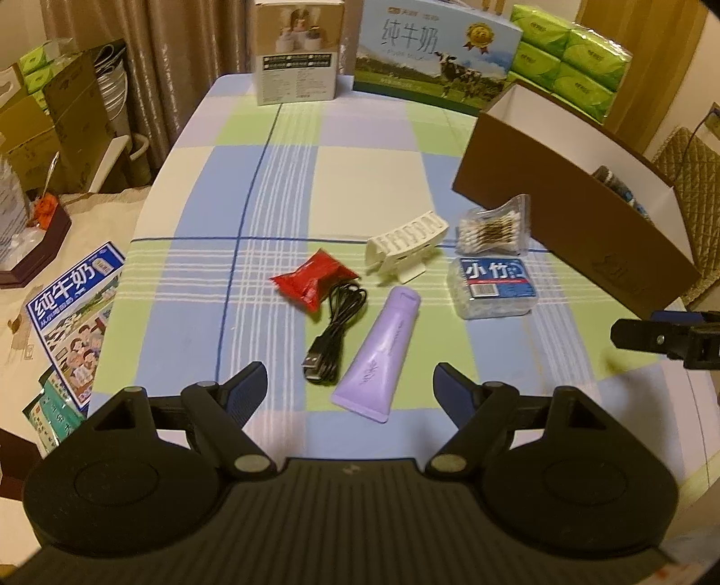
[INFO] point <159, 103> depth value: 119 centimeters.
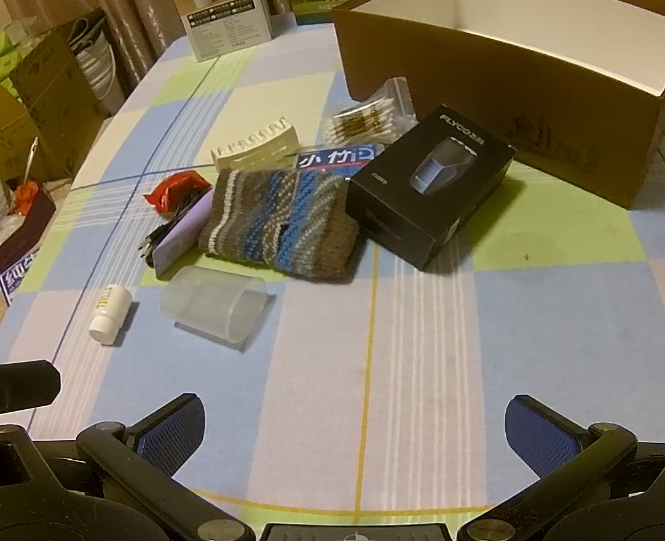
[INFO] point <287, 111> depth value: 54 centimeters.
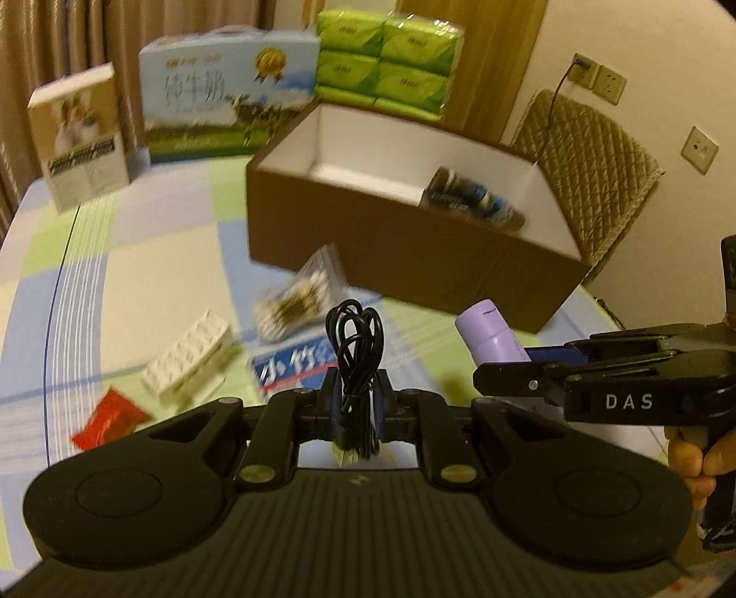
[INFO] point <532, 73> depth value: 78 centimeters.
